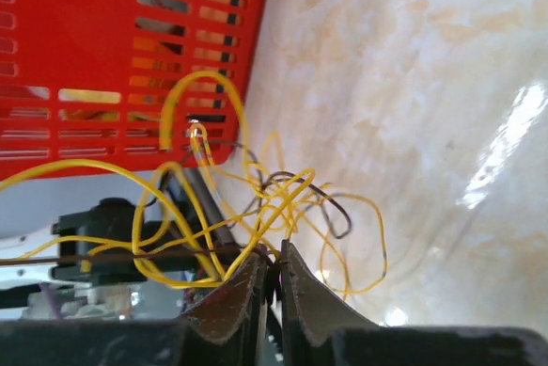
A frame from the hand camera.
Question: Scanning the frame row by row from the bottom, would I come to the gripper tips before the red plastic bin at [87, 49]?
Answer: yes

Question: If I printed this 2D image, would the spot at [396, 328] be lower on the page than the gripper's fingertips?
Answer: yes

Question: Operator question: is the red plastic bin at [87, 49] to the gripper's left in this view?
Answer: yes

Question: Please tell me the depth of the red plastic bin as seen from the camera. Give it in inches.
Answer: 10.7

